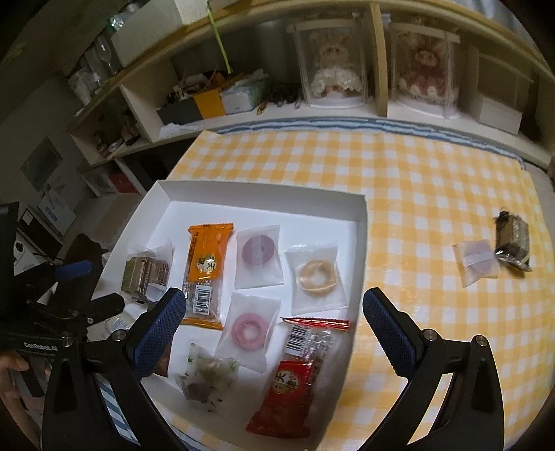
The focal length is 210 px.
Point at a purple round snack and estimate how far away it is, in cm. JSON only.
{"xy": [259, 249], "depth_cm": 25.9}
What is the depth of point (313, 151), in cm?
33.9
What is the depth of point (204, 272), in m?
0.23
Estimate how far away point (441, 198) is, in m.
0.23
